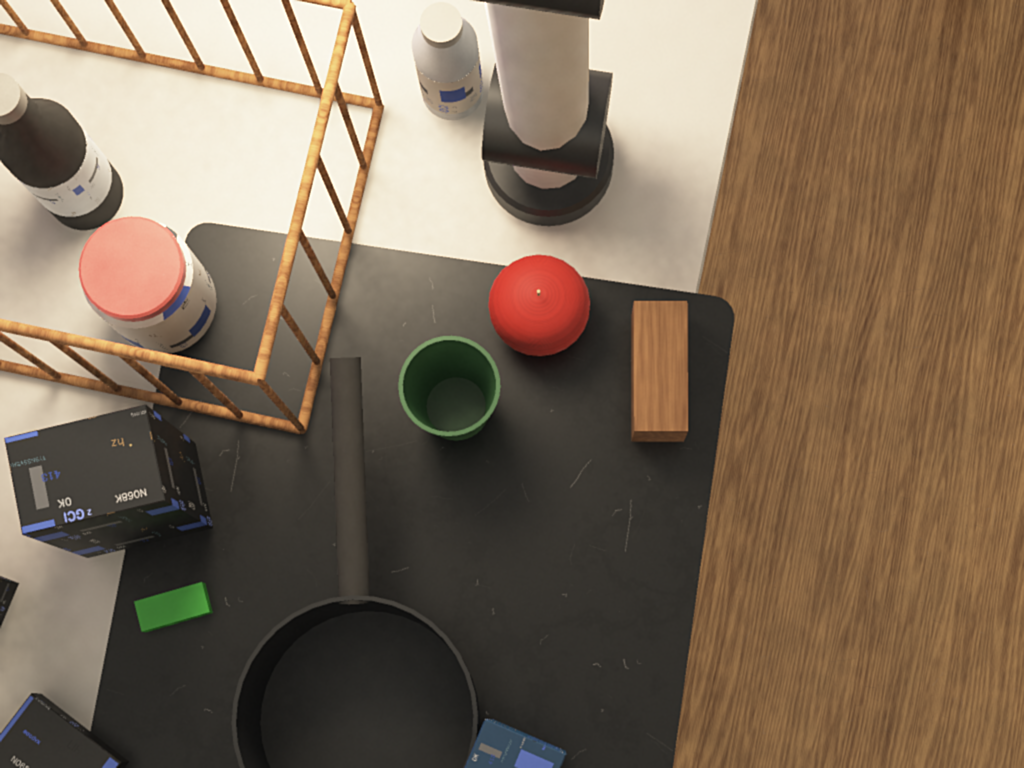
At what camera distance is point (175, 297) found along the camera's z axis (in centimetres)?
132.0

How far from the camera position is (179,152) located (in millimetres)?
1455

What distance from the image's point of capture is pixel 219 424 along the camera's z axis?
1414 millimetres

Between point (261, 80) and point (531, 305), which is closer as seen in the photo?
point (531, 305)

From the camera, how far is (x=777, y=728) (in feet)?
6.591

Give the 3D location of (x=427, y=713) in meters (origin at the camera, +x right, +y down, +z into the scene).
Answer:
(-0.062, 0.243, 1.367)

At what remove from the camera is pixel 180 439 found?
1.347 m

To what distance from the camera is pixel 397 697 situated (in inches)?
53.92

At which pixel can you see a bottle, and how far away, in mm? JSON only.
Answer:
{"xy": [447, 62], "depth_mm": 1343}

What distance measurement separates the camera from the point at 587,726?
1.366m

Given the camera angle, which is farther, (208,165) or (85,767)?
(208,165)

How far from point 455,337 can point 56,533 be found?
1.012 feet

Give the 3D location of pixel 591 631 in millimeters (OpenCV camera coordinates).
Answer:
(59, 184, 1379)

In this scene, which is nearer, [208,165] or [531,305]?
[531,305]

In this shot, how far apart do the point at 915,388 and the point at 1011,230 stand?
0.215 metres

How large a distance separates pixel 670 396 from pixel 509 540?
16.4 cm

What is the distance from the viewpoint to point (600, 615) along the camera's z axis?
4.530 ft

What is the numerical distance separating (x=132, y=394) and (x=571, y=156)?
1.264 feet
